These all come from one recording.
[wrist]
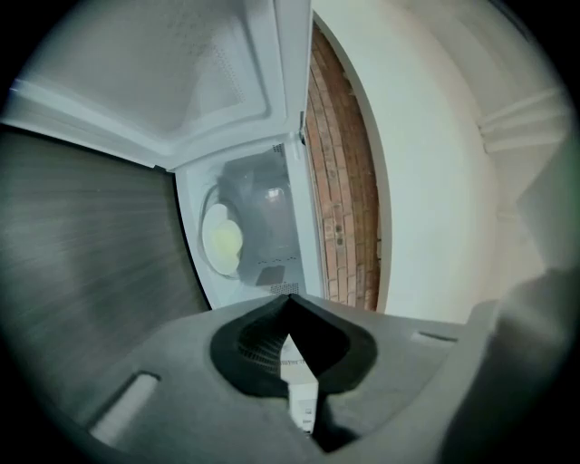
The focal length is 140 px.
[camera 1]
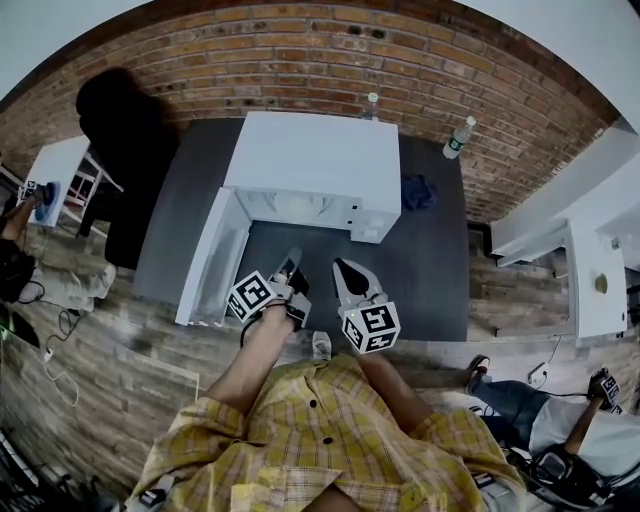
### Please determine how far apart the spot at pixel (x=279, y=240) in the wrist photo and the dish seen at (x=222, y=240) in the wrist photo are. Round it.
Looks like 23 cm.

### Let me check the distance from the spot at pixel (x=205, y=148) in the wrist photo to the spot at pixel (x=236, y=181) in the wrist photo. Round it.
It's about 24 cm.

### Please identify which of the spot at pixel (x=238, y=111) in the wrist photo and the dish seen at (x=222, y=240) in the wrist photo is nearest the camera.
I'd say the spot at pixel (x=238, y=111) in the wrist photo.

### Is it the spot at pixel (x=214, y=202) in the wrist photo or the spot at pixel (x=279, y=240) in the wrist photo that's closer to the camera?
The spot at pixel (x=214, y=202) in the wrist photo is closest.

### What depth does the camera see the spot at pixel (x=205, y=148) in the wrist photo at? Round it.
It's 17 cm away.

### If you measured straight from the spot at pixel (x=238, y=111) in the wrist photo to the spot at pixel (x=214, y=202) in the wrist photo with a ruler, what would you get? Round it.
That's roughly 20 cm.

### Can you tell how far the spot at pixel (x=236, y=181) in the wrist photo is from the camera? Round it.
40 cm from the camera.

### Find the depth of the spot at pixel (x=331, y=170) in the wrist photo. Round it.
I'd say 65 cm.

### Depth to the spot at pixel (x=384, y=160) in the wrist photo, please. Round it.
The camera is 52 cm from the spot at pixel (x=384, y=160) in the wrist photo.

